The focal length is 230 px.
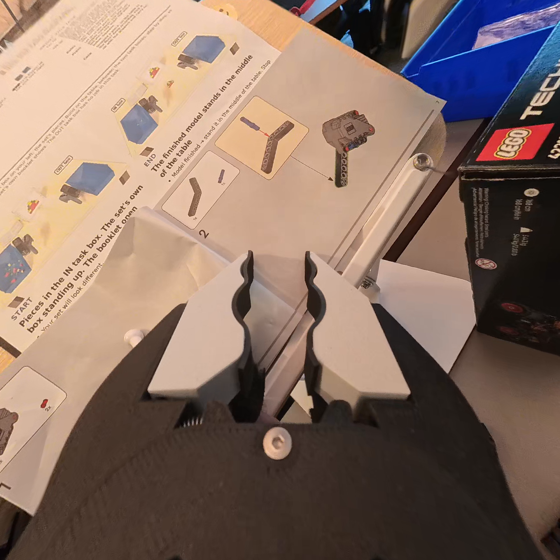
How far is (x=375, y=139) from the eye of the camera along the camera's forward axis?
0.552 feet

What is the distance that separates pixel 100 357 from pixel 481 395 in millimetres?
304

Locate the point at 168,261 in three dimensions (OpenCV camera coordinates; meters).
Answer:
(-0.071, -0.012, 0.149)

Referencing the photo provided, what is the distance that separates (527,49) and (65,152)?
485 millimetres

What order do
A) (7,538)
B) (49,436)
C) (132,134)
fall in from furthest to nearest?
(7,538) → (132,134) → (49,436)

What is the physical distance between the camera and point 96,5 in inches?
8.50

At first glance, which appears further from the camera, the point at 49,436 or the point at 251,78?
the point at 251,78

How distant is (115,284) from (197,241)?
0.060 meters

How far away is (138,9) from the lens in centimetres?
20.1

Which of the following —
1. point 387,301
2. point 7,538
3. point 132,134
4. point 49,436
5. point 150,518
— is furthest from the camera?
point 7,538

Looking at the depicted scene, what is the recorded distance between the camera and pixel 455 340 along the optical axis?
239 millimetres

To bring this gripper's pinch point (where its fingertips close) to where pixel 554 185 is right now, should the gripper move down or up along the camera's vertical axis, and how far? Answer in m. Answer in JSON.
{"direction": "up", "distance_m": 0.023}

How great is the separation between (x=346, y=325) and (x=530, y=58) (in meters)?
0.432

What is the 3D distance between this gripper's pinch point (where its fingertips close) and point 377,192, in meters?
0.080

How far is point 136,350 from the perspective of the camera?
0.074 meters

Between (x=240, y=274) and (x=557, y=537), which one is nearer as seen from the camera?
(x=240, y=274)

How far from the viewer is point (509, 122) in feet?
0.371

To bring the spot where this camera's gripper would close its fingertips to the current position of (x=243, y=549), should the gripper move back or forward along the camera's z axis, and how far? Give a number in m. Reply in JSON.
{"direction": "back", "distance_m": 0.115}

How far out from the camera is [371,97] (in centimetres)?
17.5

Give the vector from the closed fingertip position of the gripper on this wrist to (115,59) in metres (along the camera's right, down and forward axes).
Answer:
(-0.132, -0.162, 0.037)

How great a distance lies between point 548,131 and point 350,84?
0.130 meters

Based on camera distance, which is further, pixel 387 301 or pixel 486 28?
pixel 486 28

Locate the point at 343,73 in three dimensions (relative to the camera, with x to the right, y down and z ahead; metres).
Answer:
(0.049, -0.158, 0.179)

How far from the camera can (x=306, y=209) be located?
6.26 inches

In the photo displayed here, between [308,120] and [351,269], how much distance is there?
11.7 cm

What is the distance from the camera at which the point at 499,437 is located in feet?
0.630

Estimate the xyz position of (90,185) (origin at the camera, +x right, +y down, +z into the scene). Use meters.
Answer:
(-0.133, -0.066, 0.165)
